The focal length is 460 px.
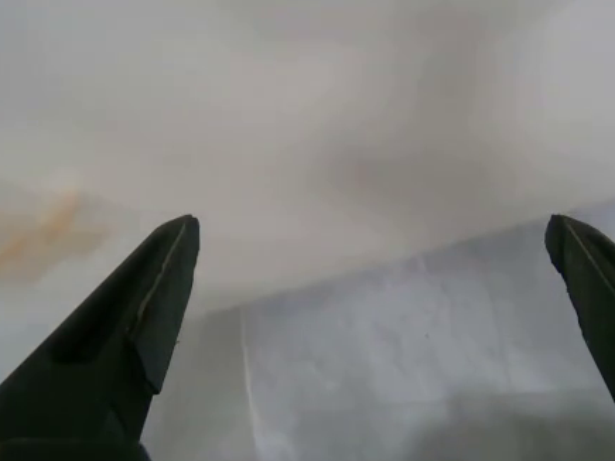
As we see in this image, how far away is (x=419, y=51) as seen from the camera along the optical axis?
210 millimetres

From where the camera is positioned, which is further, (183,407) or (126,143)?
(183,407)

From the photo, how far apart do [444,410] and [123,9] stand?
74.3cm

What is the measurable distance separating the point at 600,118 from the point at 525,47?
11.9 centimetres

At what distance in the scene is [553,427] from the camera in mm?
631

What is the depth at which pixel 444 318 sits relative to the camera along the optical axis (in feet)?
2.491

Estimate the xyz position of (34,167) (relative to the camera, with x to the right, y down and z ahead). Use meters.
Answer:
(-0.139, -0.032, 0.248)

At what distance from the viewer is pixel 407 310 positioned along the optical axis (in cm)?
80.4

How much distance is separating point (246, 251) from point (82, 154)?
7.87 inches

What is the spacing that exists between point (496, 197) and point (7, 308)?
47.3 centimetres

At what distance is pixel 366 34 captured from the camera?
19.6cm

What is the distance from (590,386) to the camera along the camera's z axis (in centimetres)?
61.0

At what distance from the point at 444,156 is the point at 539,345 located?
0.483 m

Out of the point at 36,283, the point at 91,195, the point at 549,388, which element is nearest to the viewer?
the point at 91,195

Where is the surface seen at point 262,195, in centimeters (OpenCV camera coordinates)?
(-3.0, -2.4, 32.3)

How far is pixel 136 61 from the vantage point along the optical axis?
0.191m

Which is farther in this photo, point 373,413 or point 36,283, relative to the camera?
point 373,413

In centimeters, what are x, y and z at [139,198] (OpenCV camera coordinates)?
(-10.5, -2.0, 29.9)

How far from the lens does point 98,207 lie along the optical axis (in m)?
0.300

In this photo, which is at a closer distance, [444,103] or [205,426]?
[444,103]

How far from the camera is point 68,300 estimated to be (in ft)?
1.534

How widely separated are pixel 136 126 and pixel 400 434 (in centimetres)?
72.9

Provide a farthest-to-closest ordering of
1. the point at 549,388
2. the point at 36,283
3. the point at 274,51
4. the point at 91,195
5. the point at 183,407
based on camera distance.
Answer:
1. the point at 183,407
2. the point at 549,388
3. the point at 36,283
4. the point at 91,195
5. the point at 274,51
